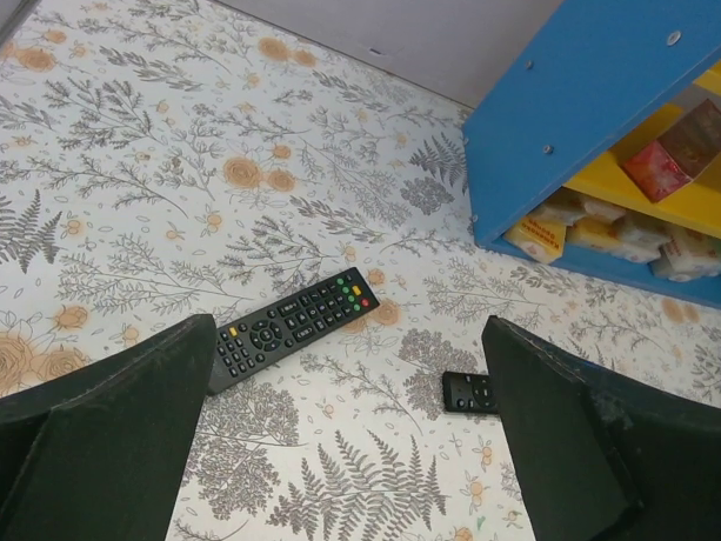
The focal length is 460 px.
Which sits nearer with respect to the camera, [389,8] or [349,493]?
[349,493]

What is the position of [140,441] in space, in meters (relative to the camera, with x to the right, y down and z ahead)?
(-0.047, 0.037, 0.098)

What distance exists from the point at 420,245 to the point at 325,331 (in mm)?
170

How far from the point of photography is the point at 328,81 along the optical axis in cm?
58.5

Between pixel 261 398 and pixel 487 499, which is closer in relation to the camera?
pixel 261 398

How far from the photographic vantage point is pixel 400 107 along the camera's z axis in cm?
61.6

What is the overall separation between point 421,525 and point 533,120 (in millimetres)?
416

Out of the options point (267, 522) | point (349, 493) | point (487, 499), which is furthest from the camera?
point (487, 499)

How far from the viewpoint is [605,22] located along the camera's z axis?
0.43 meters

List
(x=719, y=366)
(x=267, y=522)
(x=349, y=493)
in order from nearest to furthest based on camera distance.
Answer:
1. (x=267, y=522)
2. (x=349, y=493)
3. (x=719, y=366)

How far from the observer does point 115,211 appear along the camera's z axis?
1.327 feet

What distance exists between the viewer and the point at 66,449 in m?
0.07

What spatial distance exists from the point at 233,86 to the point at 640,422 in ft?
1.77

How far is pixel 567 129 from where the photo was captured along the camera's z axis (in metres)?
0.44

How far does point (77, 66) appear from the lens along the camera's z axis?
1.489ft

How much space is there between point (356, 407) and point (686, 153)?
16.40 inches

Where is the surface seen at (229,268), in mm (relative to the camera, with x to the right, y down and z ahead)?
(-120, -2, 422)

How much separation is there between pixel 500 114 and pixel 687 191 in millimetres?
227

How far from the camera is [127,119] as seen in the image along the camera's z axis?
449mm

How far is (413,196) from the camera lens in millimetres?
552

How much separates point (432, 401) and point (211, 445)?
0.20 m

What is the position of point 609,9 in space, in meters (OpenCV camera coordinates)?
(0.233, -0.243, 0.430)

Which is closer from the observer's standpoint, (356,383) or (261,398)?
(261,398)
